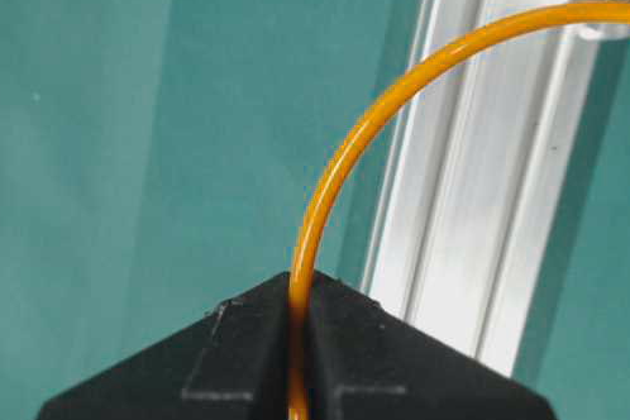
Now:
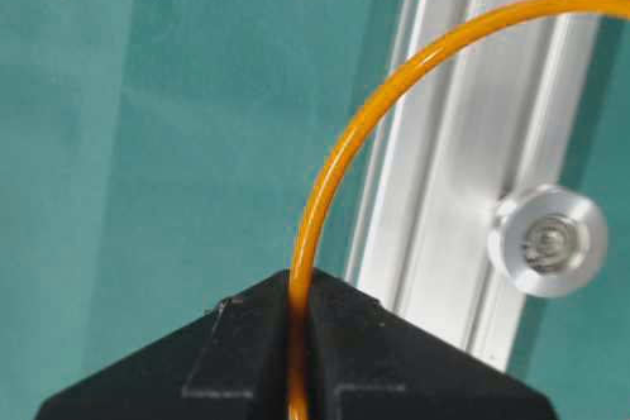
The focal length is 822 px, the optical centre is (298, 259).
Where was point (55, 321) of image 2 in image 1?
[119, 116]
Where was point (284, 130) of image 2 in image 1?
out of view
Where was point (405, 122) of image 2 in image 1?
out of view
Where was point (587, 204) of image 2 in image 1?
out of view
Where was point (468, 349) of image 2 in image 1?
[530, 138]
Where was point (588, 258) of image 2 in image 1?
out of view
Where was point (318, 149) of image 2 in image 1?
out of view
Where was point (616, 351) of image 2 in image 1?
out of view
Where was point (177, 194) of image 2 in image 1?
out of view
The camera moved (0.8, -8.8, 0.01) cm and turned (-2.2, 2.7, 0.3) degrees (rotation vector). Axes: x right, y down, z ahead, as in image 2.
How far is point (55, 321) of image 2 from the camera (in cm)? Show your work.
Same point in image 1: (119, 116)
Lens distortion: small
With the camera's turn undone = (119, 116) rotated by (2.2, -2.7, -0.3) degrees = (76, 82)
Disparity in y = 82 − 321 = -239 px
Pixels from centre = 82 − 259 = -177 px
Depth = (focal length × move down − pixels from centre × move ahead) / disparity = (822 × (-8.8) − (-177) × 0.01) / (-239) = (-7233.6 − (-1.77)) / (-239) = -7231.83 / (-239) = 30.3 cm
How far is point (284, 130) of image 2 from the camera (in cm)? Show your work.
Same point in image 1: out of view, so can't triangulate
Depth ≈ 29.1 cm
